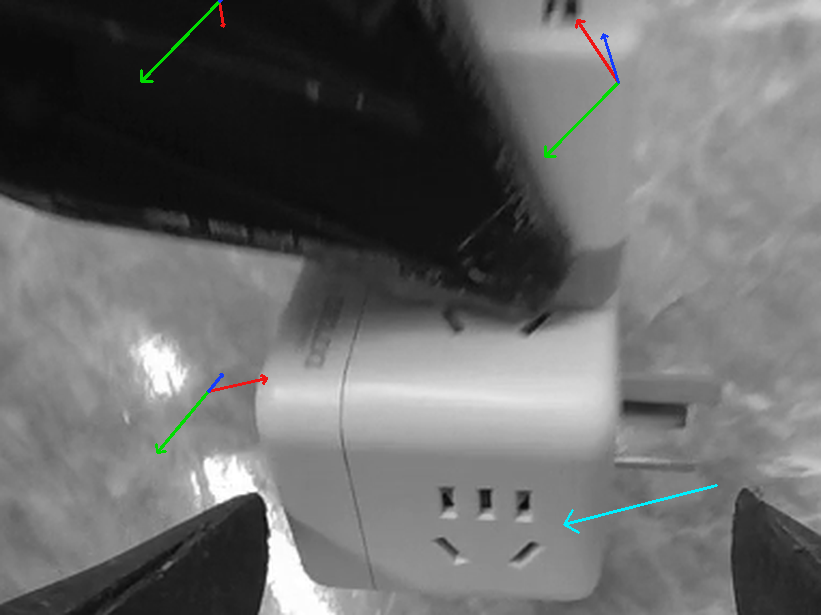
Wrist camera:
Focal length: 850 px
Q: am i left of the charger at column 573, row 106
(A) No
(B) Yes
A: B
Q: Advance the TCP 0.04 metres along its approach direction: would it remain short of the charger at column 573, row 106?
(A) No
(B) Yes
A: A
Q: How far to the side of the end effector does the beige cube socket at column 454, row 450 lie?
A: left by 0.005 metres
